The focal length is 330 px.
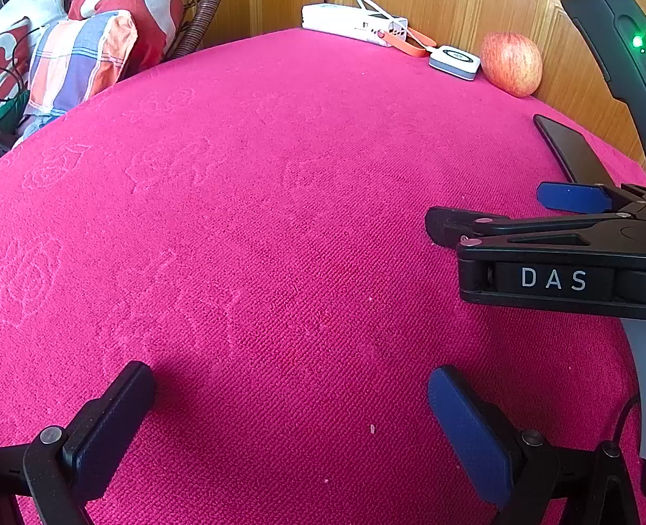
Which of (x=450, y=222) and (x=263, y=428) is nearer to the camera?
(x=263, y=428)

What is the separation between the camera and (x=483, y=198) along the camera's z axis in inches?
6.98

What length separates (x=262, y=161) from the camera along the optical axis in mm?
178

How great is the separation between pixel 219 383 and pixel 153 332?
33mm

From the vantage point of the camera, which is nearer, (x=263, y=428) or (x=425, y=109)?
(x=263, y=428)

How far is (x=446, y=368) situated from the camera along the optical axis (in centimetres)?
9.8

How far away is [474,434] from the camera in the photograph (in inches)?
2.79

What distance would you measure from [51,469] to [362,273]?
0.406ft

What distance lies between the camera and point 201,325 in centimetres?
11.1

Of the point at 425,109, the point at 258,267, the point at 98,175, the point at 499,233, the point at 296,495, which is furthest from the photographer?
the point at 425,109

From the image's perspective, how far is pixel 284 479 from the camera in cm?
8.1

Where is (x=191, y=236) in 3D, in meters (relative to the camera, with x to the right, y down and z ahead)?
(-0.058, -0.012, 0.138)

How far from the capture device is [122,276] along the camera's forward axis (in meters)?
0.12

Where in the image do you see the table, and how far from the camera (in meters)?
(243,223), 0.146 meters

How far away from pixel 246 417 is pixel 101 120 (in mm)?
264

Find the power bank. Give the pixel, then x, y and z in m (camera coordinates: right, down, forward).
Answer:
(352,22), at (0.050, -0.334, 0.370)

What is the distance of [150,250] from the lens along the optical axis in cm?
13.1

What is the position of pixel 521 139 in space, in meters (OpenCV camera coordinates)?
(0.183, -0.113, 0.246)

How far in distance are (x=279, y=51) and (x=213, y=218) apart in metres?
0.29
